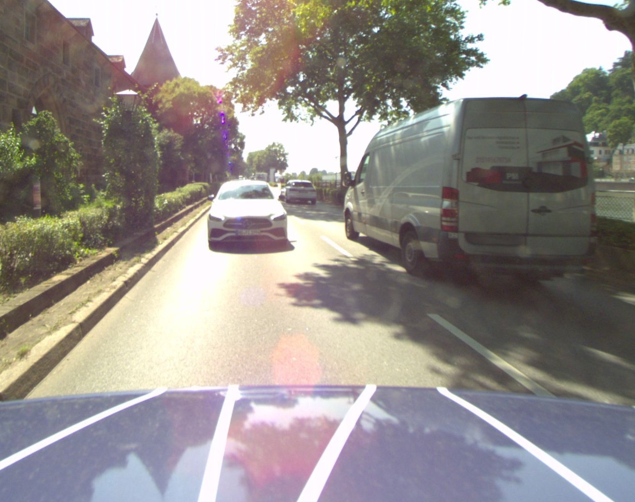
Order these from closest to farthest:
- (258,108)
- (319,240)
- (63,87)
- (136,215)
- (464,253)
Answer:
(464,253), (136,215), (319,240), (63,87), (258,108)

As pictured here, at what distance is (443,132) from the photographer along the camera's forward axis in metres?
5.85

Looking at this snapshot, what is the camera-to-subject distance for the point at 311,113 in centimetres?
3970

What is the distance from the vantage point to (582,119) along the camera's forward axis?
16.1 ft

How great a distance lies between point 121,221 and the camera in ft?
28.7

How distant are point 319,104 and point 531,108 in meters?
34.8

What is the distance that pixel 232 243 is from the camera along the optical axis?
10.1 meters

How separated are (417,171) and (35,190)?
1086cm

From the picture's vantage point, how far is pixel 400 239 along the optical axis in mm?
7029

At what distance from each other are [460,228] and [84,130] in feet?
69.1

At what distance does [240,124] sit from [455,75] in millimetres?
18737

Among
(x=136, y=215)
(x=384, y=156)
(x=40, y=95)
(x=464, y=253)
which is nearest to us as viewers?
(x=464, y=253)

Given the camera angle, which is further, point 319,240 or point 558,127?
point 319,240

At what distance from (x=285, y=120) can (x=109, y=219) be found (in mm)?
34770

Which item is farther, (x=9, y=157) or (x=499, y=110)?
(x=9, y=157)

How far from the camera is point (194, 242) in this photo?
1021 centimetres

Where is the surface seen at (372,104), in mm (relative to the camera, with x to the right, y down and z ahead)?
(3718, -10308, 28818)

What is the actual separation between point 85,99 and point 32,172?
10.6 meters

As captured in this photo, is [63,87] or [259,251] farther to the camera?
[63,87]

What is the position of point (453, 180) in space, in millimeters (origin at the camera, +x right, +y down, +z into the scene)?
(1640, -913, 5525)

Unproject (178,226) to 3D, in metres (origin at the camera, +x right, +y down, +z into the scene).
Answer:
(-4.44, -0.72, 12.29)

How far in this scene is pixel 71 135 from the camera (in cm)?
1789

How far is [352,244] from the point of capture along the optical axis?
1047cm
